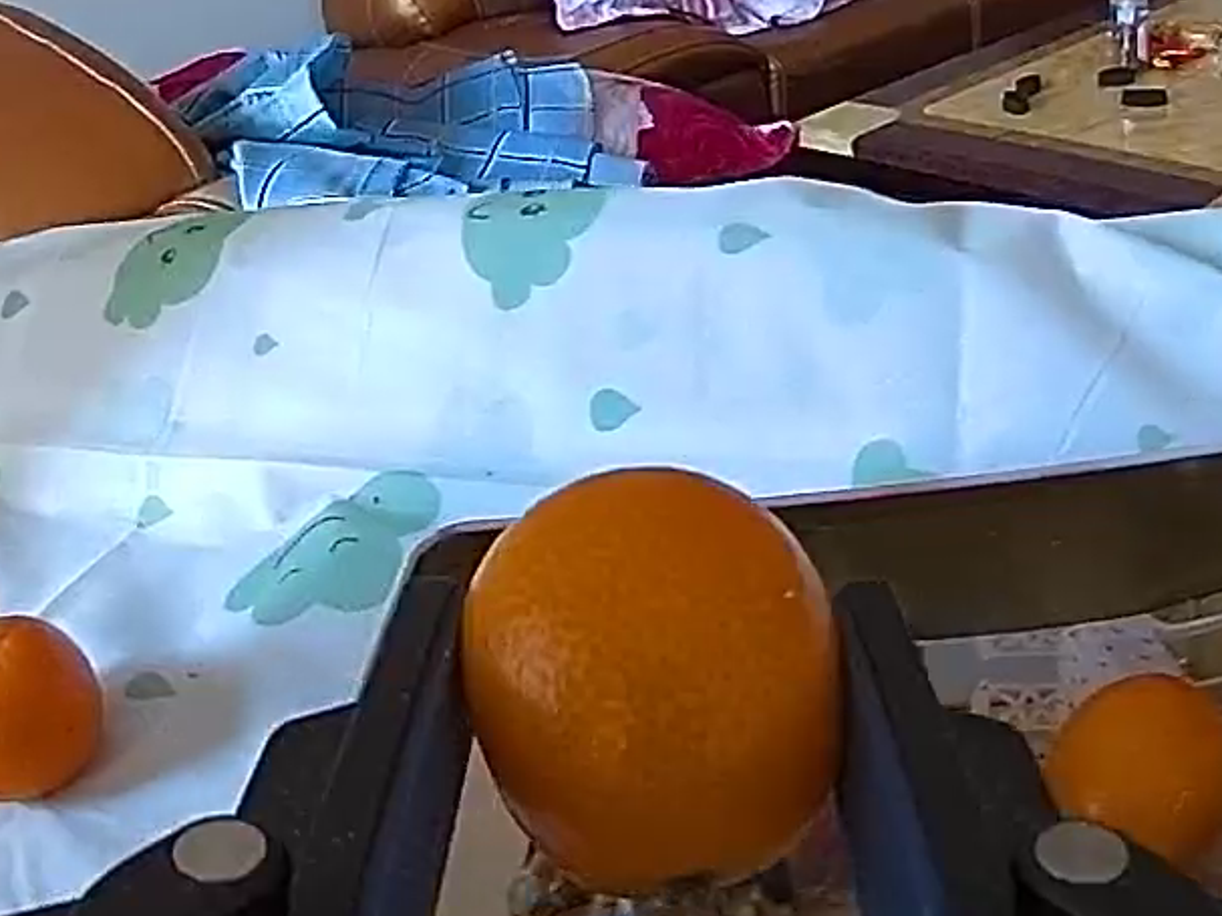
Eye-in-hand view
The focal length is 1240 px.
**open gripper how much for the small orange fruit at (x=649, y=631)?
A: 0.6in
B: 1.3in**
B

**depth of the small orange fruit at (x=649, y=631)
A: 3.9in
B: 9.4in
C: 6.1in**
A

